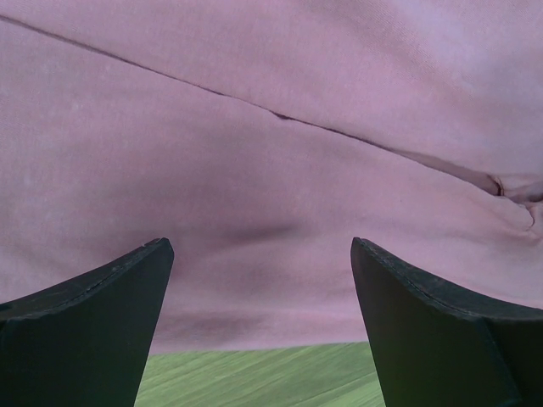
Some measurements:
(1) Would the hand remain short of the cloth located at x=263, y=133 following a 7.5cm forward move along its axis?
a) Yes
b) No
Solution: b
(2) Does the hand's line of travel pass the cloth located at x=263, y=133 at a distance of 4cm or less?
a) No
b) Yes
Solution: b
